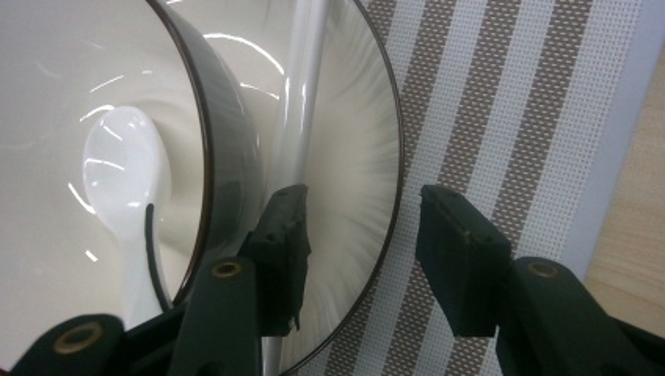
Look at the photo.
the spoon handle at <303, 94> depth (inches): 5.3
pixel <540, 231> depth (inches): 4.9
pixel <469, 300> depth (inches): 2.8
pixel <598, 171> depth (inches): 4.7
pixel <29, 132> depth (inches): 4.9
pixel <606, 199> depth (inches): 4.7
